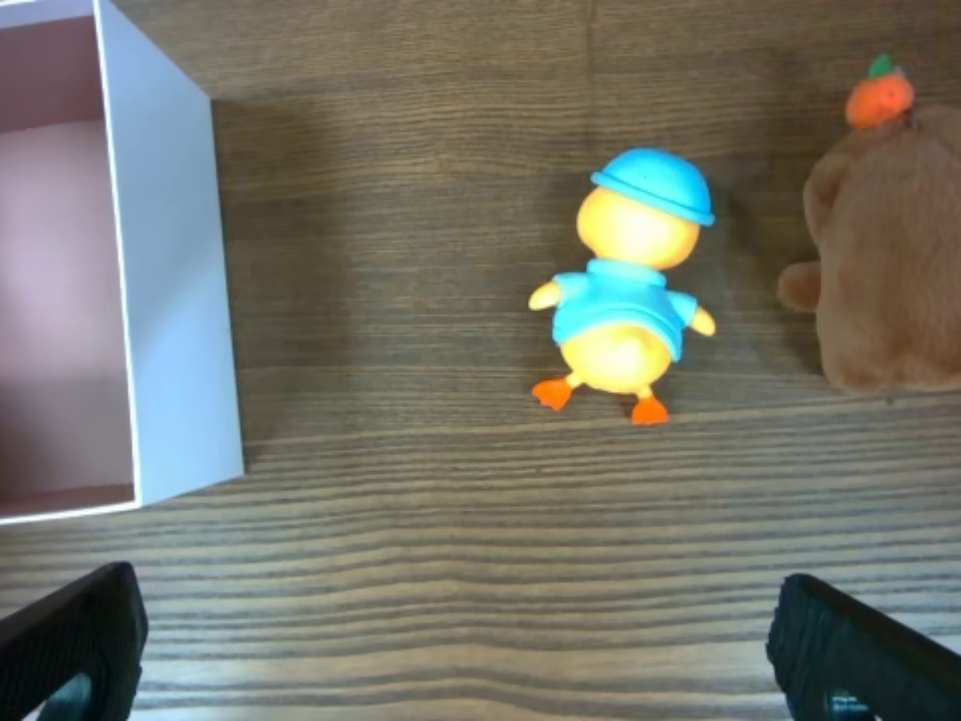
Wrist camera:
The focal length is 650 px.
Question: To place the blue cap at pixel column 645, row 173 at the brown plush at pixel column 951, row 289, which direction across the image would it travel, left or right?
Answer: right

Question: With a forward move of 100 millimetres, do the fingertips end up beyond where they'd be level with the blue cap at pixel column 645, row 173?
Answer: No.

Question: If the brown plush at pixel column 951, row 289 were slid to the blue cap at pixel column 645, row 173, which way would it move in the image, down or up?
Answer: up

